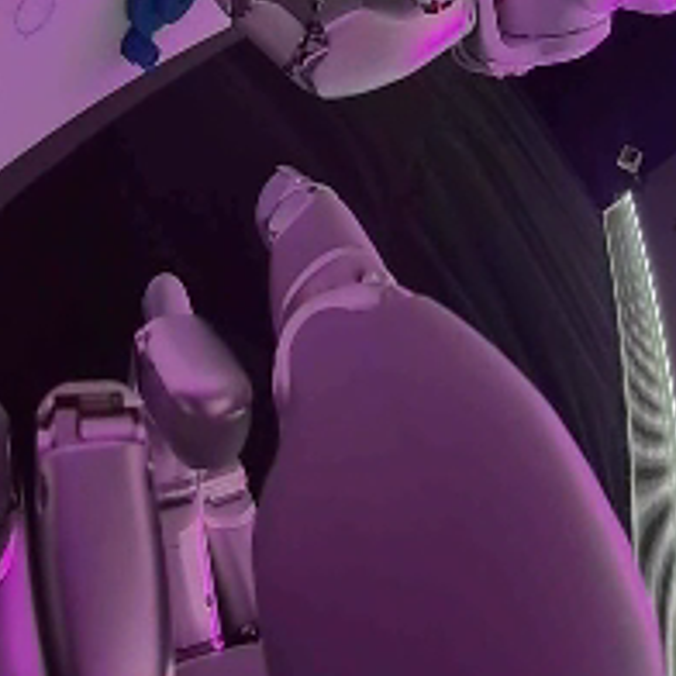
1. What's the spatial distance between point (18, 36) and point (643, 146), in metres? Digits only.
3.33
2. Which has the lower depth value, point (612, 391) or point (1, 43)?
point (1, 43)
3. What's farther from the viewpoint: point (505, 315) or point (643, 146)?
point (643, 146)
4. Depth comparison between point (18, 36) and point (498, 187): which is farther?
point (498, 187)
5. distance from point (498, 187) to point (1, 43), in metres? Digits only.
1.64
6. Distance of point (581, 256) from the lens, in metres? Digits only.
2.15
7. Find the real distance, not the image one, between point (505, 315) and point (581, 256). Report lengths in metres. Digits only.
1.16
